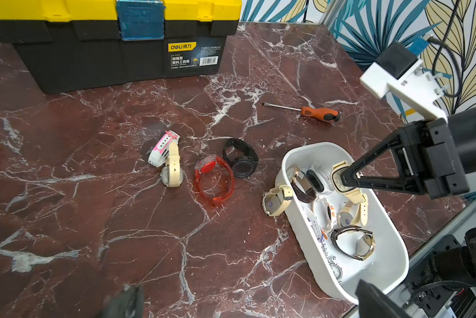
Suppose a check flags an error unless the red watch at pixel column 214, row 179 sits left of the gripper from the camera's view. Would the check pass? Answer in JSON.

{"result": "yes"}

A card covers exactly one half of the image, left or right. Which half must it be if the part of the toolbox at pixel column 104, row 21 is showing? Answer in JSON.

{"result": "right"}

